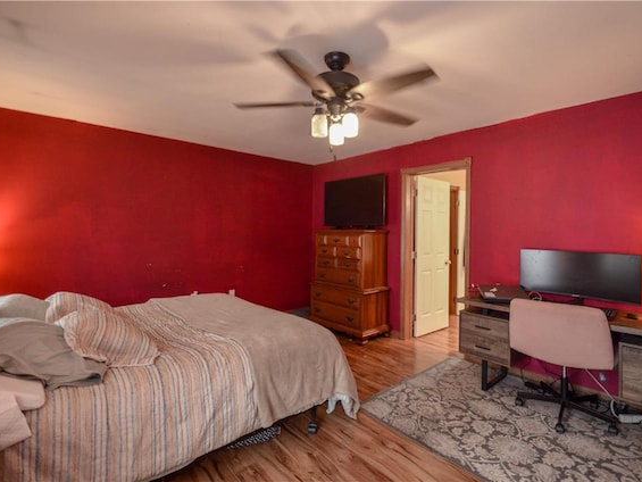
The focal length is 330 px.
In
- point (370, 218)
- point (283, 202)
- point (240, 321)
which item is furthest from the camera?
point (283, 202)

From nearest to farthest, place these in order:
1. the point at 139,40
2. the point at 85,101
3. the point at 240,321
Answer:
the point at 139,40, the point at 240,321, the point at 85,101

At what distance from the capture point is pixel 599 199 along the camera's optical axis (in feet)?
8.82

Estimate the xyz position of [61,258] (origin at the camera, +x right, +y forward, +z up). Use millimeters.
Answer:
(-2584, 3473, -176)

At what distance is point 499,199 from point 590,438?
2.09m

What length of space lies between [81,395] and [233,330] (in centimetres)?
88

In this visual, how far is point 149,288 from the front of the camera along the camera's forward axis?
395 centimetres

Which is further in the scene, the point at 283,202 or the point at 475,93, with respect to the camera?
the point at 283,202

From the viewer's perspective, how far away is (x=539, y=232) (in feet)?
9.99

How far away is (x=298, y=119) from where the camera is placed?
10.7 feet

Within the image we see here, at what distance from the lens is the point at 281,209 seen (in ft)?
16.7

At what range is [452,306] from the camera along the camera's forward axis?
5.25 metres

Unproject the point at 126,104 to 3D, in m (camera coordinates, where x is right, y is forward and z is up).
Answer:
(-1.68, 2.98, 1.19)

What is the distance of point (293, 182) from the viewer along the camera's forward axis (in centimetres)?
523

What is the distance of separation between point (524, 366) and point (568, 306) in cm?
122

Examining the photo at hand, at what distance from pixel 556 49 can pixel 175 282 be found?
4.17 metres

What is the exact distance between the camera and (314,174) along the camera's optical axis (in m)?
5.47

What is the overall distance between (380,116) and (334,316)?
2.71 metres

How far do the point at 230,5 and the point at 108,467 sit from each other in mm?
2204

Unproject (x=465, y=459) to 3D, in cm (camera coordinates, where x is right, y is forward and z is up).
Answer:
(88, 199, -133)

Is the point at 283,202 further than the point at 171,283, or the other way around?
the point at 283,202

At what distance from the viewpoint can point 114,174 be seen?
372cm

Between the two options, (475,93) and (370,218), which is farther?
(370,218)
